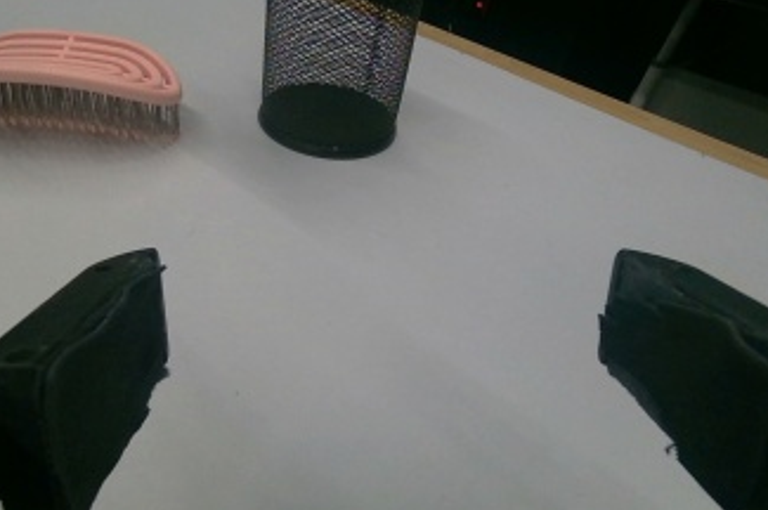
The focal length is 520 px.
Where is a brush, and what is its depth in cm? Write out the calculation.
Pixel: (53, 83)
Endpoints: (7, 124), (13, 35)
Span in pixels = √((13 - 7)² + (124 - 35)²) = 89 px
True span ≈ 4.6 cm
Distance from the camera = focal length × true span / span in pixels = 520 × 4.6 / 89 = 26.9 cm
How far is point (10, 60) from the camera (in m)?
0.252
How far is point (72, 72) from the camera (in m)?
0.247
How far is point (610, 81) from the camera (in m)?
1.513
